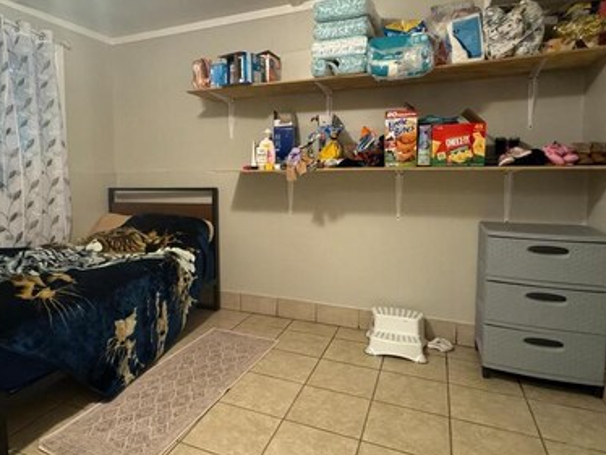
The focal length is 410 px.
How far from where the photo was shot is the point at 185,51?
2988 mm

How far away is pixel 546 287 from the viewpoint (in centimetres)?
219

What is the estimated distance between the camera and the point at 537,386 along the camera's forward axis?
91.4 inches

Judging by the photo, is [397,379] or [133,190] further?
[133,190]

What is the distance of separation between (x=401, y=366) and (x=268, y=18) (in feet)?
7.82

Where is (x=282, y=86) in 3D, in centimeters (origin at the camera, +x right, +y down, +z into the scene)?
(-15, -89, 255)

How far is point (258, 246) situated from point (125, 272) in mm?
1210

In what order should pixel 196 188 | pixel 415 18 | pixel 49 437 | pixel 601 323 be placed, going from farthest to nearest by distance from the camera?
pixel 196 188 > pixel 415 18 > pixel 601 323 > pixel 49 437

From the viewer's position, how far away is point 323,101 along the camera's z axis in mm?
2769

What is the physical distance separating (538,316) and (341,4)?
6.20ft

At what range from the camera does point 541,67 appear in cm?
237

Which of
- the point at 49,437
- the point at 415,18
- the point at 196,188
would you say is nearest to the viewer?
the point at 49,437

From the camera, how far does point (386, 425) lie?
188 cm

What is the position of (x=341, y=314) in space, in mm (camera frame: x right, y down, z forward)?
(217, 592, 2940)

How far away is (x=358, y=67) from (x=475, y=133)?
693mm

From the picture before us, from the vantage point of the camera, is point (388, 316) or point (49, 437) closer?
point (49, 437)

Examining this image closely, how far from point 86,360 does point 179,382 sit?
21.0 inches

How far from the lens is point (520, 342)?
2259mm

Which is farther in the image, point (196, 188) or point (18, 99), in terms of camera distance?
point (196, 188)

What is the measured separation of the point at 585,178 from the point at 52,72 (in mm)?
3307

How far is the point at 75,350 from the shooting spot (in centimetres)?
156

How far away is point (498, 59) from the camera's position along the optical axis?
2175mm

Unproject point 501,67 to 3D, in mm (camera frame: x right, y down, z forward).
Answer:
(995, -847, 2325)
